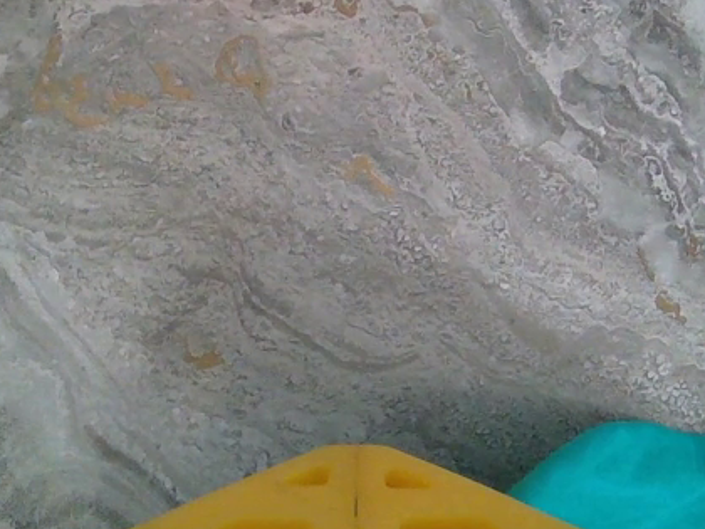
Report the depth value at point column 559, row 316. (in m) around 0.185 meters
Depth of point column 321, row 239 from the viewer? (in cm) around 17.1 centimeters
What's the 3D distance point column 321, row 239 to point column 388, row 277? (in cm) around 2.1 centimeters
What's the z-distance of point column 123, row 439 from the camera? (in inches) around 6.3 inches
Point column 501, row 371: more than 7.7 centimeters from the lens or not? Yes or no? yes
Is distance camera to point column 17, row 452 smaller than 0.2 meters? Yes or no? yes
